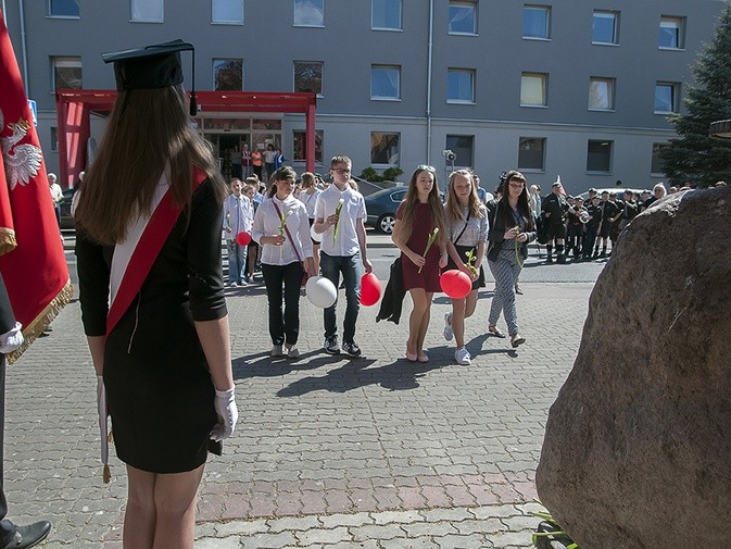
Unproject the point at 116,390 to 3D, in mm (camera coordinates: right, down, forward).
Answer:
(-919, 429, 2356)

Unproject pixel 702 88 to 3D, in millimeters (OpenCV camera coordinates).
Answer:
(16008, -8829, 30487)

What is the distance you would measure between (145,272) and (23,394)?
425 cm

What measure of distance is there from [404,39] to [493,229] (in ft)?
84.9

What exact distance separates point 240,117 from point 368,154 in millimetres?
6458

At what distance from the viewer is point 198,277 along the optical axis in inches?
87.4

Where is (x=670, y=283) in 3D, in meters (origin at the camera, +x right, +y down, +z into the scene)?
(1.06, 0.03, 2.23)

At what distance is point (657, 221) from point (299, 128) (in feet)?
98.0

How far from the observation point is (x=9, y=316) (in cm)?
287

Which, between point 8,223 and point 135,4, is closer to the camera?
point 8,223

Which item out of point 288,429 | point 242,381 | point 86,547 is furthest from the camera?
point 242,381

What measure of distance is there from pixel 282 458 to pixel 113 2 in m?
31.1

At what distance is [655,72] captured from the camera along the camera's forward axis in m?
34.1

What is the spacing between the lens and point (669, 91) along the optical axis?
34.9m

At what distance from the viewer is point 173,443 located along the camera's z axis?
231cm

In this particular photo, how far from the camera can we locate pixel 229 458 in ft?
14.1

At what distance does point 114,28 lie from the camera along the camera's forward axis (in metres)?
30.0

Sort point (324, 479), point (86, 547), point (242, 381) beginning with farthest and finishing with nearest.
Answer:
point (242, 381), point (324, 479), point (86, 547)

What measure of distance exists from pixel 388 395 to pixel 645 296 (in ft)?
11.8

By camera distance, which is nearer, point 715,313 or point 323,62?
point 715,313

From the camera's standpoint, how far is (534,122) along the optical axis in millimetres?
33053

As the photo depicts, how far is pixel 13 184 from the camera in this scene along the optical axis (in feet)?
12.1
